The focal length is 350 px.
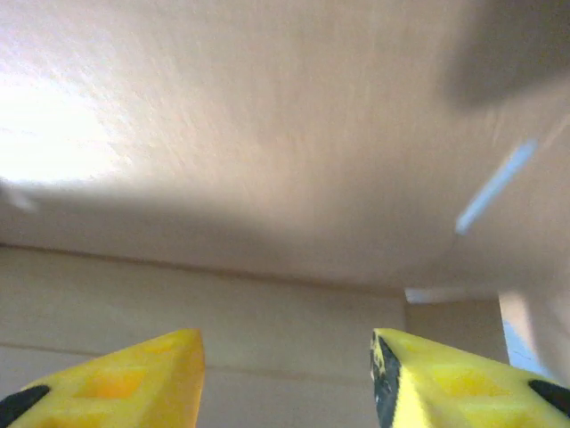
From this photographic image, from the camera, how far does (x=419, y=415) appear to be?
63 mm

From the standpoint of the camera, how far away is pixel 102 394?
2.81 inches

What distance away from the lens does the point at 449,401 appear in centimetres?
5.8

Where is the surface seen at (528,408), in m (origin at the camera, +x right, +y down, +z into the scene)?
(0.040, 0.032, 0.057)

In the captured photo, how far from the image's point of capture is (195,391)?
8.7 cm

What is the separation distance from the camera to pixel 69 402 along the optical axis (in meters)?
0.06

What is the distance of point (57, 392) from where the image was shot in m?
0.06

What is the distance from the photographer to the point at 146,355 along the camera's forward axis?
0.07m

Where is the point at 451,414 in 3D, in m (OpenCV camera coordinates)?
(0.027, 0.032, 0.055)

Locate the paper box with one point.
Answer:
(80, 125)

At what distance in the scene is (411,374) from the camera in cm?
6.7
